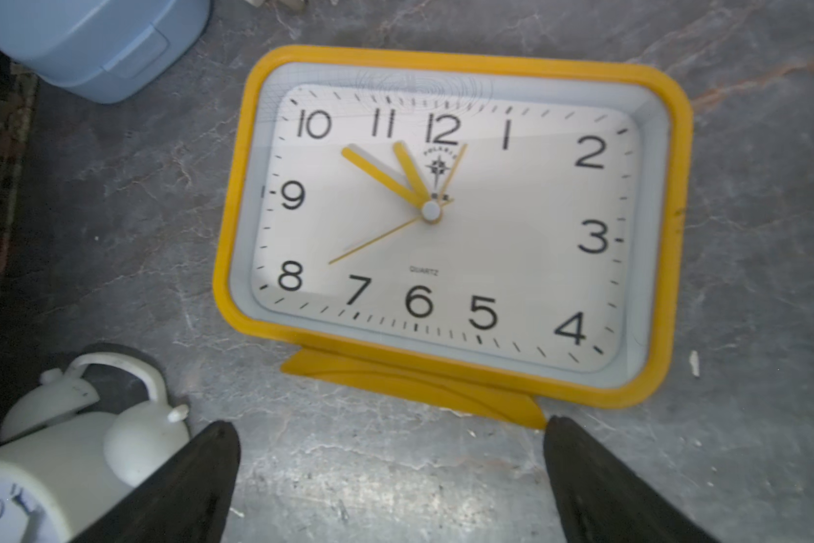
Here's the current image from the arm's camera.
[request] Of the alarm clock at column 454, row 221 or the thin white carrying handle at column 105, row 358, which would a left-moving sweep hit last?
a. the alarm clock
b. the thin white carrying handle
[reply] b. the thin white carrying handle
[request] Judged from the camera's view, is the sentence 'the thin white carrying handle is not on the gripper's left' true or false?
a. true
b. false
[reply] b. false
